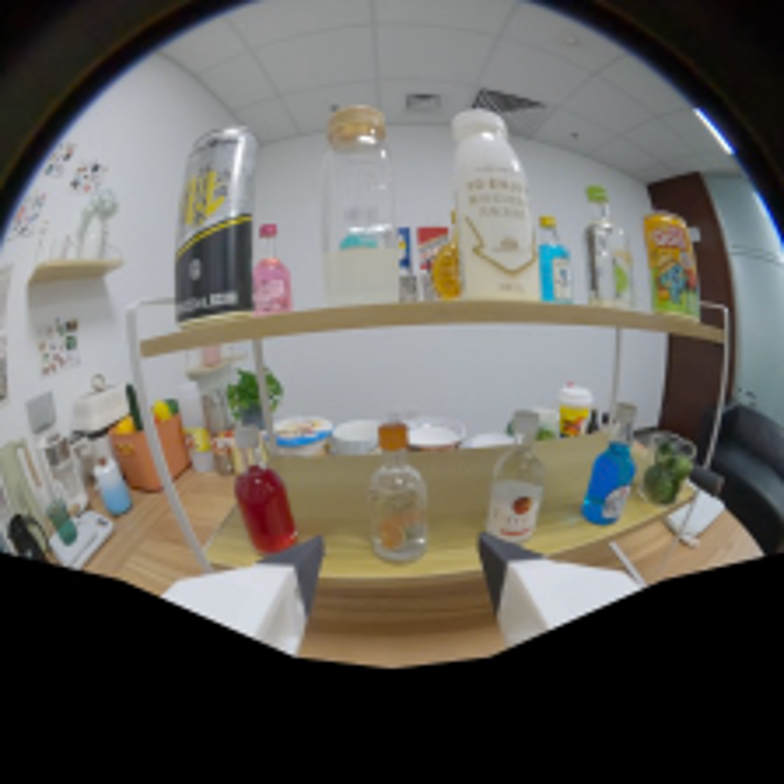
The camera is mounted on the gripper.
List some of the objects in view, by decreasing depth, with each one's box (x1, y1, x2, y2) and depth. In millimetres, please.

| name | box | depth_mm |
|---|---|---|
| green potted plant | [228, 368, 284, 430] | 1298 |
| white bowl | [329, 420, 382, 455] | 633 |
| white bowl | [406, 416, 466, 452] | 632 |
| yellow cup | [560, 406, 592, 438] | 620 |
| clear glass bottle | [430, 210, 462, 301] | 256 |
| pink bottle | [252, 224, 290, 315] | 253 |
| blue liquid bottle | [539, 217, 574, 304] | 242 |
| red liquid bottle | [234, 427, 298, 553] | 186 |
| clear glass bottle | [486, 410, 546, 542] | 184 |
| blue liquid bottle | [581, 402, 637, 525] | 183 |
| clear glass bottle | [368, 420, 427, 564] | 177 |
| clear glass bottle | [584, 186, 634, 308] | 147 |
| clear glass bottle | [322, 105, 399, 304] | 142 |
| black and silver can | [175, 126, 259, 326] | 132 |

